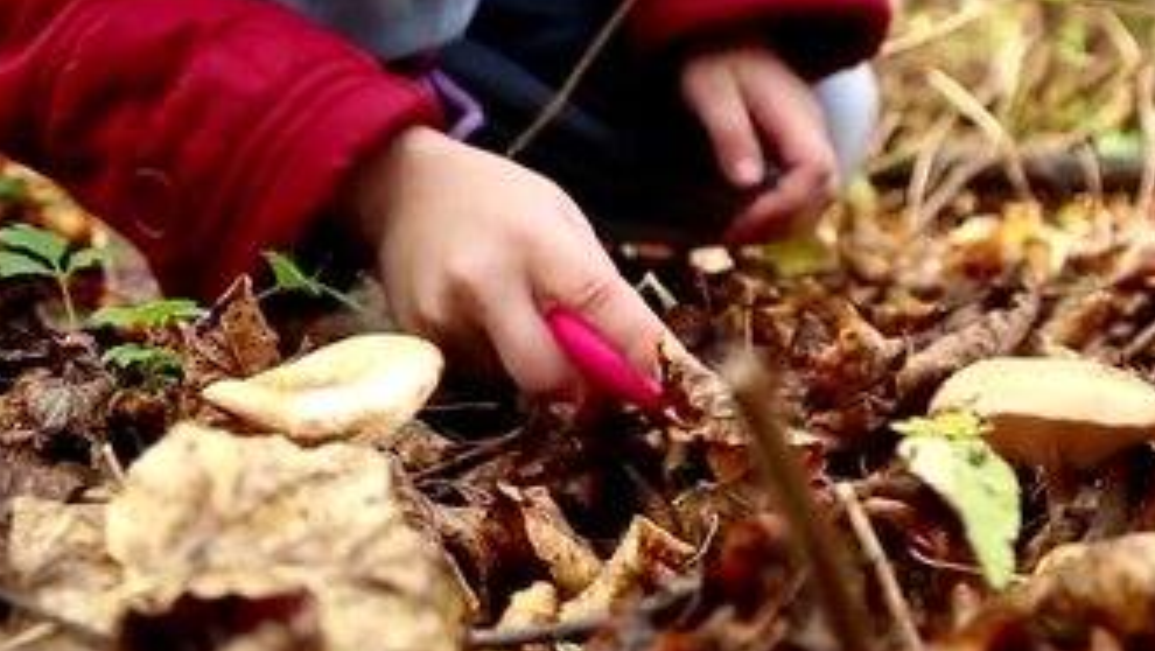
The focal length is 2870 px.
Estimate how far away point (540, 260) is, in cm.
91.7
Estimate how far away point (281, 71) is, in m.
0.990
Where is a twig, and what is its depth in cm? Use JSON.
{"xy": [838, 610], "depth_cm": 55.9}
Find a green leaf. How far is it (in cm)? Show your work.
Position in the image: (971, 488)
Edge pixels: (932, 418), (1016, 568)
Apparent span = √((1016 − 932)² + (568 − 418)²) = 172 px
Physical span ≈ 4.1 cm
Depth = focal length × physical span / apparent span = 2870 × 4.1 / 172 = 68.4 cm
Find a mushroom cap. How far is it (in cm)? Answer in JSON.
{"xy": [1065, 411], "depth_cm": 72.0}
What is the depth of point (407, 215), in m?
0.968
